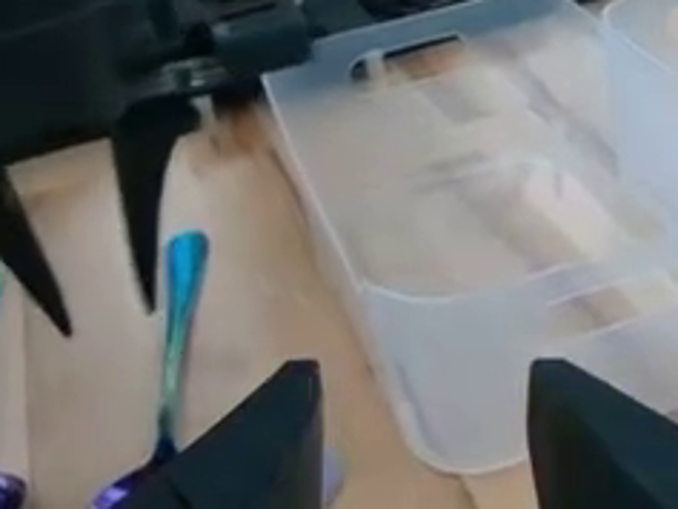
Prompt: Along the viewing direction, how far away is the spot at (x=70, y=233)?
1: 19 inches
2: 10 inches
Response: 1

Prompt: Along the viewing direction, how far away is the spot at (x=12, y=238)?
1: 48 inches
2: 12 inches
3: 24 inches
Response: 2

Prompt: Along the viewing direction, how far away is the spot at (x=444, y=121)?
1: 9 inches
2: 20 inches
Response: 2

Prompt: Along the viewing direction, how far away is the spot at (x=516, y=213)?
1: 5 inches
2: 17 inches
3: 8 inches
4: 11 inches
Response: 2

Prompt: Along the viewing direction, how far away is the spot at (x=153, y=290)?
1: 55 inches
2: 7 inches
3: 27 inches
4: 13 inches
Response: 4

